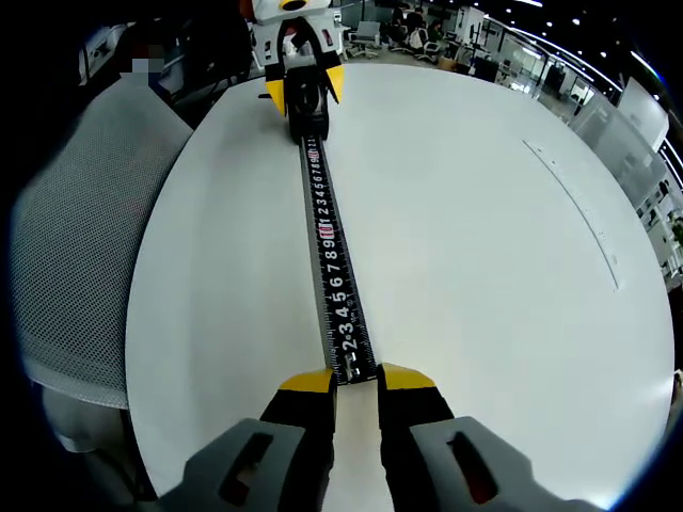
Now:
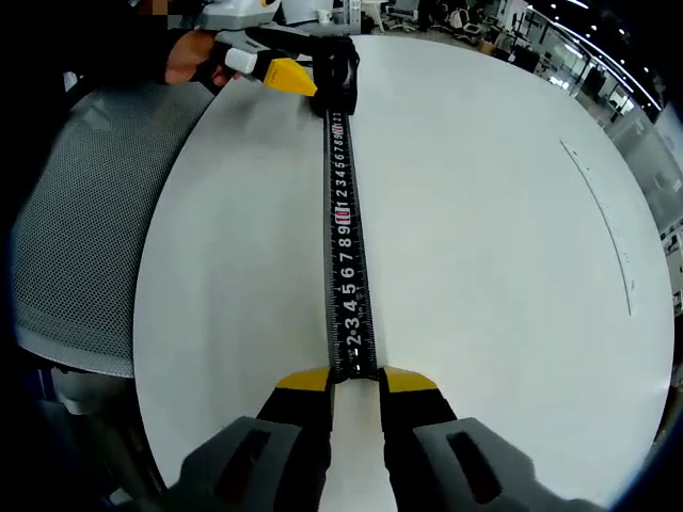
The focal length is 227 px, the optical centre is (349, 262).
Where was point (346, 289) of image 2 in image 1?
[336, 297]
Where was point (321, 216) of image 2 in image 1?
[306, 232]
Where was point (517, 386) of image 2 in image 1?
[516, 370]
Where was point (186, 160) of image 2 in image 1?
[170, 190]
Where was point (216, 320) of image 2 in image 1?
[207, 339]
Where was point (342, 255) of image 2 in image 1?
[329, 266]
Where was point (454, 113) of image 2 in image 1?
[419, 130]
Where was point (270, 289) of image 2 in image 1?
[260, 304]
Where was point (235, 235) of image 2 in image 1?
[222, 256]
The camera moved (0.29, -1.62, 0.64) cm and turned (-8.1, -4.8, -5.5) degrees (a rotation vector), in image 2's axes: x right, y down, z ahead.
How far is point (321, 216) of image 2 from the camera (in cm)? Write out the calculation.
Match in image 1: (306, 232)
Lens distortion: small
Without the rotation = (306, 232) rotated by (8.1, 4.8, 5.5) degrees = (329, 196)
Disparity in y = 196 - 216 = -20 px
Pixels from centre = 196 - 262 = -66 px
Depth = (focal length * move down - pixels from centre * move ahead) / disparity = (227 * (-1.62) - (-66) * 0.64) / (-20) = (-367.74 - (-42.24)) / (-20) = -325.5 / (-20) = 16.3 cm
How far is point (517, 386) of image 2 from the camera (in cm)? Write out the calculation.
Match in image 1: (516, 370)
Lens distortion: too large to triangulate
Estimated depth ≈ 11.3 cm
